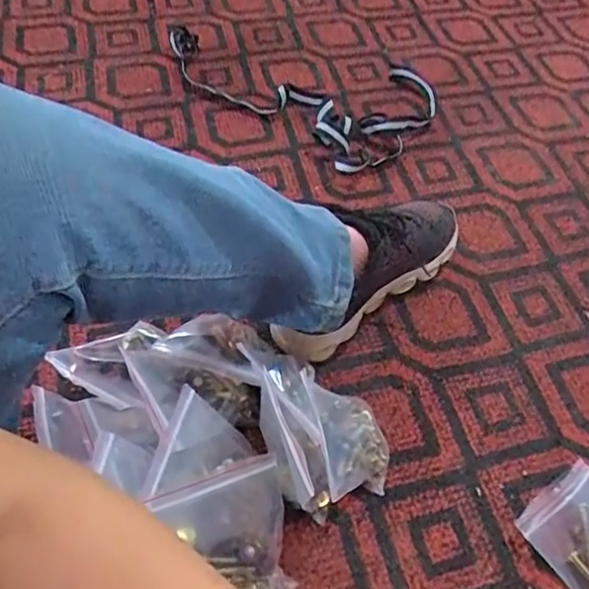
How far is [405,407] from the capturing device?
57.3 centimetres

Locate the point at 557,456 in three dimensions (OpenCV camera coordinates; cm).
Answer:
(25.1, 15.4, 55.3)

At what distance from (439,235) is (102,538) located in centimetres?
46.9

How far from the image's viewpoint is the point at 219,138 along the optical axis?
779 mm

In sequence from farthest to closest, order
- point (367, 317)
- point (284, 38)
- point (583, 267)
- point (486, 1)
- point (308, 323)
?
point (486, 1) → point (284, 38) → point (583, 267) → point (367, 317) → point (308, 323)

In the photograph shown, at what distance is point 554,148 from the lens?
82.6 cm

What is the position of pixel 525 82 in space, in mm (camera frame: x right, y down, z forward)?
(360, -330, 906)

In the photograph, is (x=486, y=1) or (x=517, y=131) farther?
(x=486, y=1)

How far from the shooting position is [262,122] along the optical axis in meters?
0.803

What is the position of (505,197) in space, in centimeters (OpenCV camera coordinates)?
(27.5, -12.7, 75.7)

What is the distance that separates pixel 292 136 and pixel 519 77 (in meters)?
0.405

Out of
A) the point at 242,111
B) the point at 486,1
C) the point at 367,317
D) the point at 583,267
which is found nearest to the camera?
the point at 367,317

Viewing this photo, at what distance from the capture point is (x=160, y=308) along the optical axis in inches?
16.41

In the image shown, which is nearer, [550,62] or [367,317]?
[367,317]

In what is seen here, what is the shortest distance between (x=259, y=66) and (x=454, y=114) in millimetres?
304

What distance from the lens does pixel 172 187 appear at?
356mm

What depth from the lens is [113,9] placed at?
1032 millimetres

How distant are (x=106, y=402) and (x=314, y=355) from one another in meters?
0.207

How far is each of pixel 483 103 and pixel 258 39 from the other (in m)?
0.367

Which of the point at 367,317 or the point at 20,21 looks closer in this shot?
the point at 367,317

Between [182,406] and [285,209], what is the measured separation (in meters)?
0.177

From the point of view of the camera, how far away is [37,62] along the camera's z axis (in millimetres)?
898

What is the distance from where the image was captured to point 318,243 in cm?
49.5
